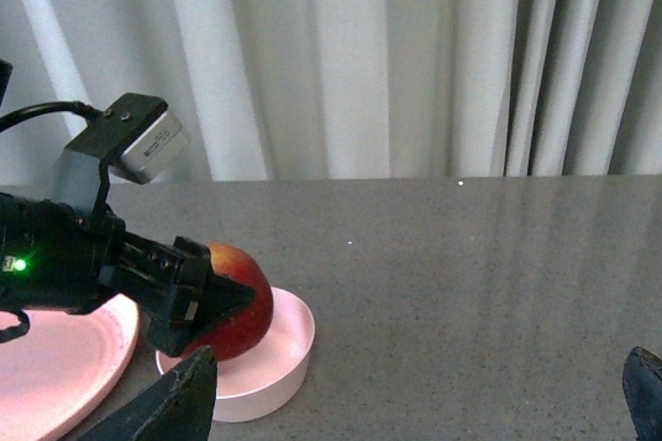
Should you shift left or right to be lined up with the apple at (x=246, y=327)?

left

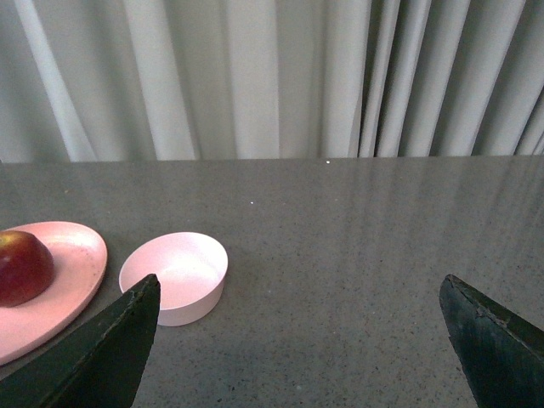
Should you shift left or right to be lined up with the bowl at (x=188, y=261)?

left

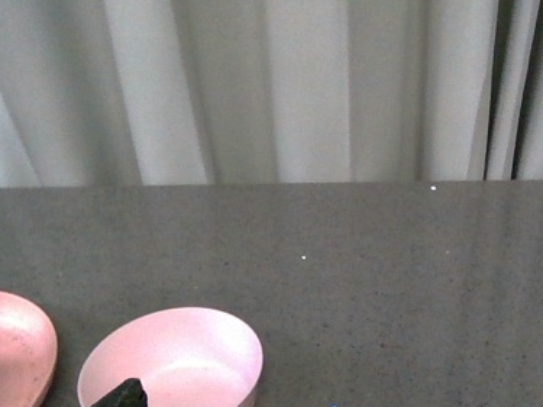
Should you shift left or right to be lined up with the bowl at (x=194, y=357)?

left

